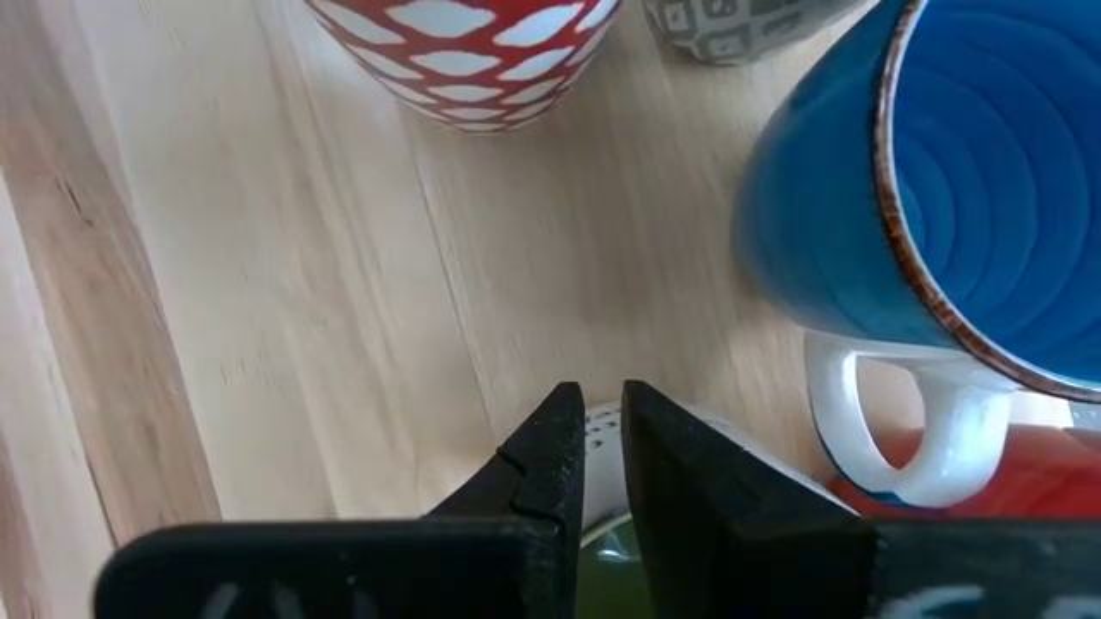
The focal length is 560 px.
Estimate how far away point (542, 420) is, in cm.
8.6
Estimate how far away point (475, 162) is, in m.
0.184
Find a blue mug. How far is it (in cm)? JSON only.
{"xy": [919, 300], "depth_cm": 9.0}
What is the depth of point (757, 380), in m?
0.192
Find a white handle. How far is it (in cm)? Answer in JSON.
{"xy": [947, 473], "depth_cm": 11.7}
